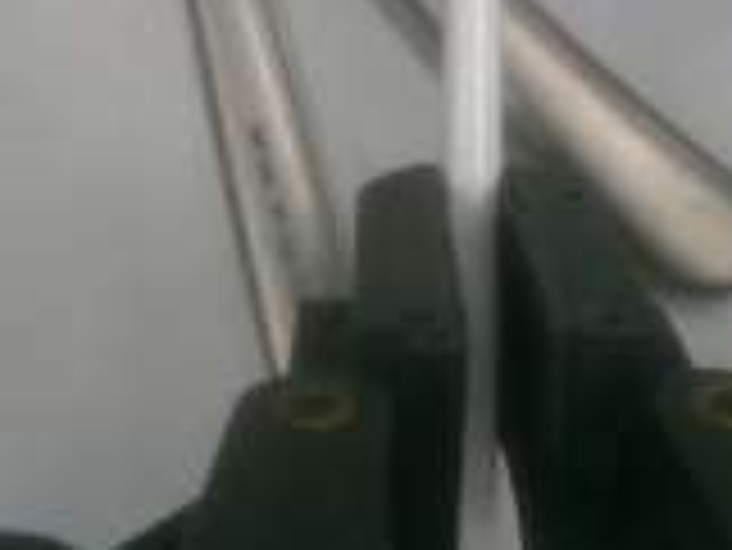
[request] quick check: the spot at (425, 484) or the spot at (252, 256) closer to cam?
[reply] spot at (425, 484)
[request] ok so the spot at (115, 288) and the spot at (547, 402), which one is further away from the camera in this shot
[reply] spot at (115, 288)
[request] From the camera, how far is the spot at (93, 152) (millimeters)? Number only.
[reply] 137
[request] is the spot at (343, 520) nearer to camera compared to the spot at (684, 225)
[reply] yes
